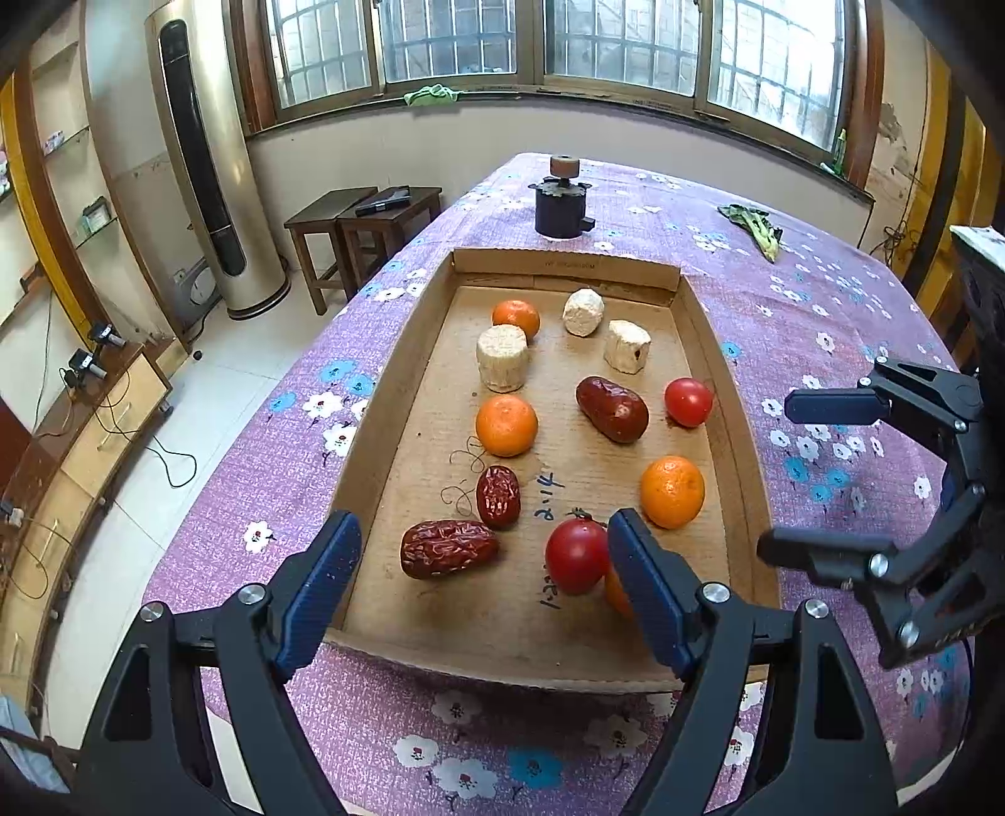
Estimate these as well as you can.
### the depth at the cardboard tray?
15.9 centimeters

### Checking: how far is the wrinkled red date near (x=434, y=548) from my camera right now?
15.9 centimeters

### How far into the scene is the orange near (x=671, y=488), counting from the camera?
16.6 centimeters

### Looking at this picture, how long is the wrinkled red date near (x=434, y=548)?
4.2 centimeters

